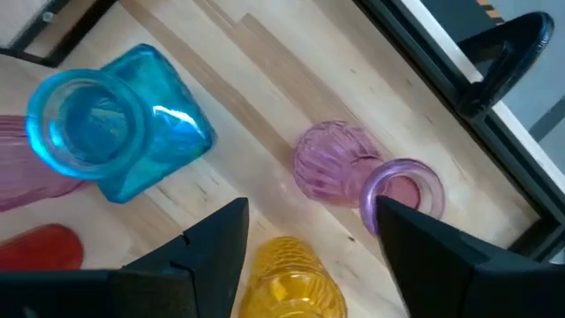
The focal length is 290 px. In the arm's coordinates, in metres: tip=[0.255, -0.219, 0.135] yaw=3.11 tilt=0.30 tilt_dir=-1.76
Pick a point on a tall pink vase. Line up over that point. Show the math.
Tall pink vase: pixel (32, 184)
Going straight down, the gripper lands at: (294, 170)
Error right in the picture ≈ -0.162 m
Error up in the picture ≈ -0.001 m
Picture right, in the arm's axes = (cos(yaw), sin(yaw)) = (cos(3.11), sin(3.11)) = (-1.000, 0.032)
Picture up, in the arm's axes = (-sin(yaw), cos(yaw)) = (-0.032, -1.000)
Move = error right * picture right + error up * picture up = -0.162 * (-1.000, 0.032) + (-0.001) * (-0.032, -1.000) = (0.162, -0.004) m
Target = tip + move = (0.255, -0.219) + (0.162, -0.004) = (0.417, -0.223) m
Distance to move = sqrt(0.162^2 + (-0.004)^2) = 0.162 m
Lined up before moving (within 0.02 m)? 0.162 >= 0.02, so no
